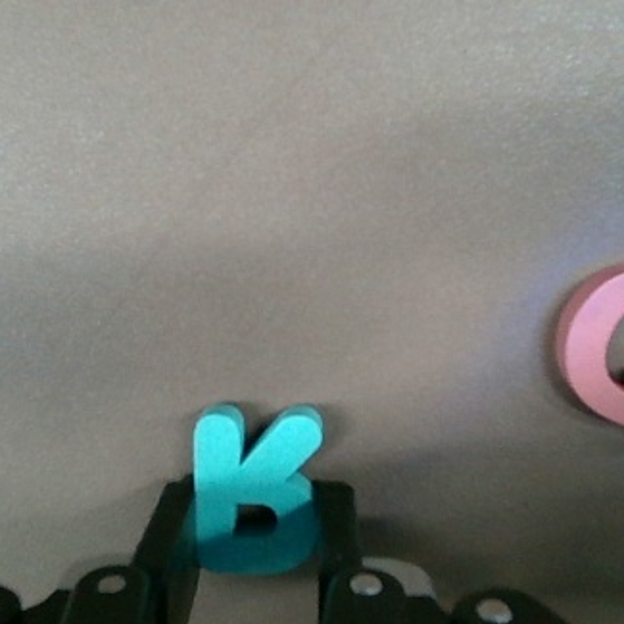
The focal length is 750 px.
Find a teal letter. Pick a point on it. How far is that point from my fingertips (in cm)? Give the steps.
Where the fingertips would meet: pixel (256, 550), depth: about 16.4 cm
Teal letter: pixel (231, 480), depth: about 14.8 cm
Ahead = object depth - fingertip depth = 14.8 - 16.4 = -1.6 cm
Right of the fingertips: about -0.4 cm
Down from the fingertips: about -2.0 cm
Straight-line distance = sqrt(ahead^2 + right^2 + down^2) = sqrt((-1.6)^2 + (-0.4)^2 + (-2.0)^2) = 2.6 cm
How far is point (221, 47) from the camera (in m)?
0.145
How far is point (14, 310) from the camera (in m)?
0.154
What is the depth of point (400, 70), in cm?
14.4
